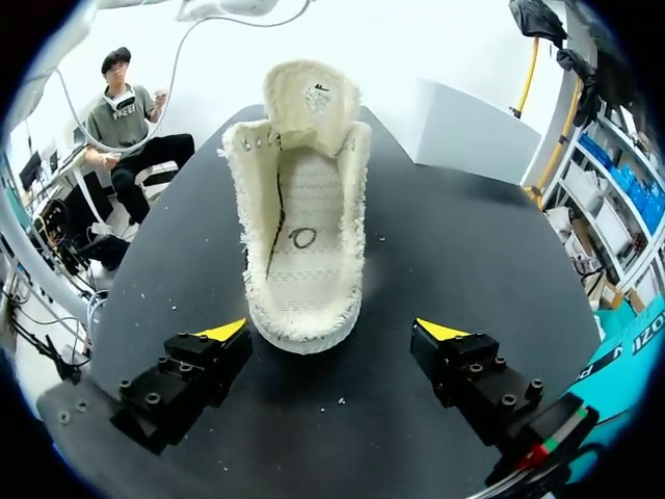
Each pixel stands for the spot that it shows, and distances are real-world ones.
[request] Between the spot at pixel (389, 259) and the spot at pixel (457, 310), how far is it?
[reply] About 77 mm
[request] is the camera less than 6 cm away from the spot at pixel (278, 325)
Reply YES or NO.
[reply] NO
